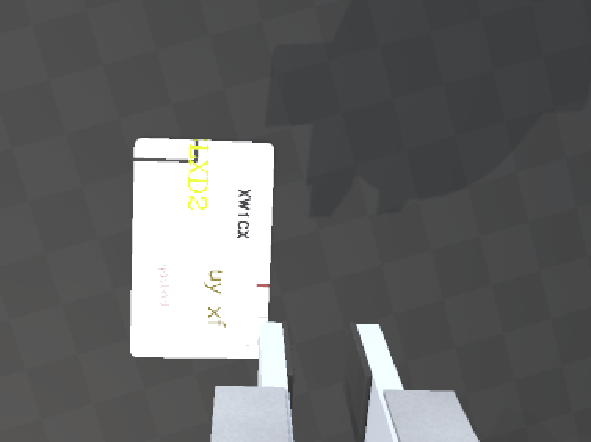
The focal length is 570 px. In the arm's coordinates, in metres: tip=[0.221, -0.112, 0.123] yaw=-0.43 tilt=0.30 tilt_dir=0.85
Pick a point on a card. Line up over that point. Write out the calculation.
Card: at (201, 248)
Going straight down, the gripper lands at: (284, 302)
Gap right in the picture ≈ -0.034 m
Gap up in the picture ≈ 0.022 m
Picture right, in the arm's axes = (cos(yaw), sin(yaw)) = (cos(-0.43), sin(-0.43)) = (0.909, -0.417)
Picture up, in the arm's axes = (-sin(yaw), cos(yaw)) = (0.417, 0.909)
Move = gap right × picture right + gap up × picture up = -0.034 × (0.909, -0.417) + 0.022 × (0.417, 0.909) = (-0.022, 0.034) m
Goal = tip + move = (0.221, -0.112) + (-0.022, 0.034) = (0.199, -0.078) m
Length of the move = √((-0.022)² + 0.034²) = 0.040 m
Already lined up (within 0.02 m)? 0.040 ≥ 0.02, so no
